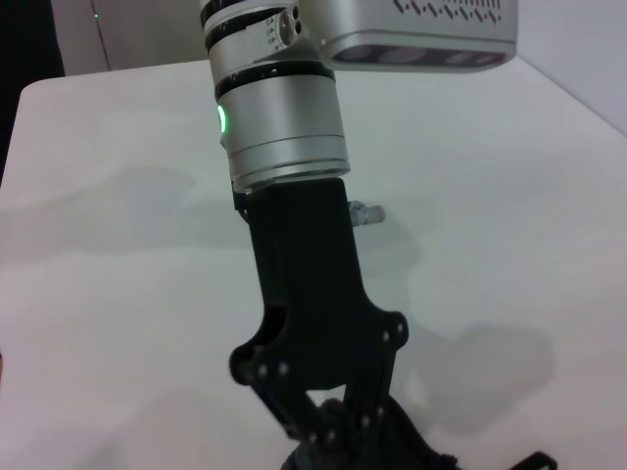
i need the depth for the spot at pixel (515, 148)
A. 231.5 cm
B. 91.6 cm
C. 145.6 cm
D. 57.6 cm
D
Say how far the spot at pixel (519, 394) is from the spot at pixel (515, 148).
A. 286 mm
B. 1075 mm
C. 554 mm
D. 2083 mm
A
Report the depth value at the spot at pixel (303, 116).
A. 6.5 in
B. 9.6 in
B
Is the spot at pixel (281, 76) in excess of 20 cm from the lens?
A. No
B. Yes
B
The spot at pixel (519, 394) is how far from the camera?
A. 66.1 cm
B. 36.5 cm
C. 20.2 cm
B
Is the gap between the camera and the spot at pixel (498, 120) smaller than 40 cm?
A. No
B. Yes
A
